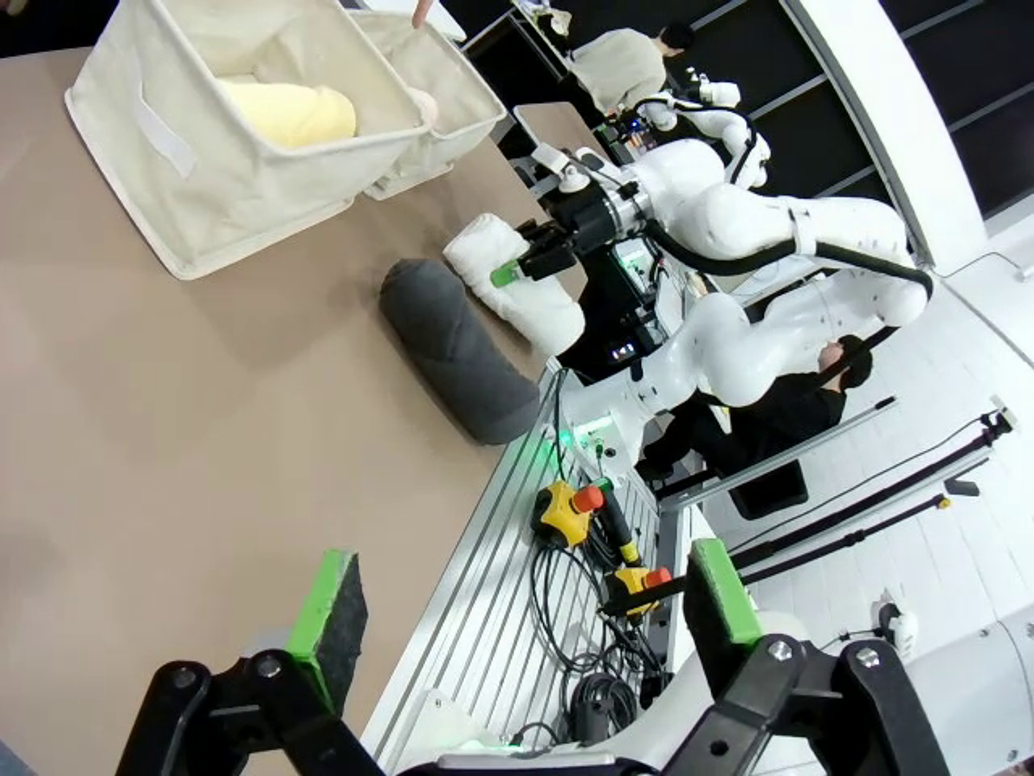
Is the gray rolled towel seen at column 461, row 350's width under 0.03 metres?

no

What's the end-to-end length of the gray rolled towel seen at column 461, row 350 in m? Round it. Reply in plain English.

Approximately 0.21 metres.

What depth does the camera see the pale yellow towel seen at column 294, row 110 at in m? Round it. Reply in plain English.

Around 0.47 metres.

